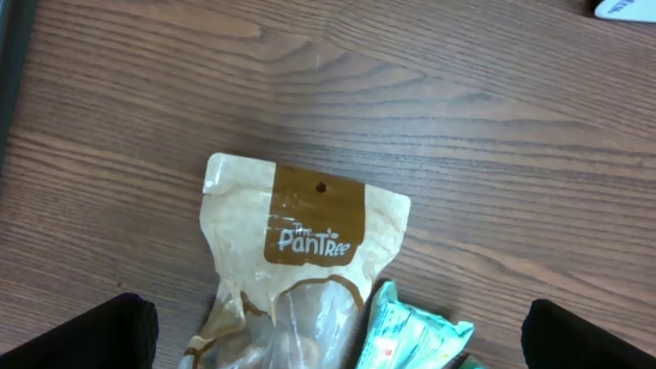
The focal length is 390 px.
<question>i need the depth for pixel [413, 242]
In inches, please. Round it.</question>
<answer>Approx. 12 in</answer>
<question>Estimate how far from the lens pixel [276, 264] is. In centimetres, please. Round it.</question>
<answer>Approx. 24 cm</answer>
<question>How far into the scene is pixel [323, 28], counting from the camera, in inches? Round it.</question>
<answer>Approx. 12 in</answer>
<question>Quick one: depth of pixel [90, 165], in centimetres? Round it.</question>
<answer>Approx. 29 cm</answer>
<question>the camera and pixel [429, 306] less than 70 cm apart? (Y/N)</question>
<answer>Y</answer>
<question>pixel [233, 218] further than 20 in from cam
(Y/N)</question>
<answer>N</answer>
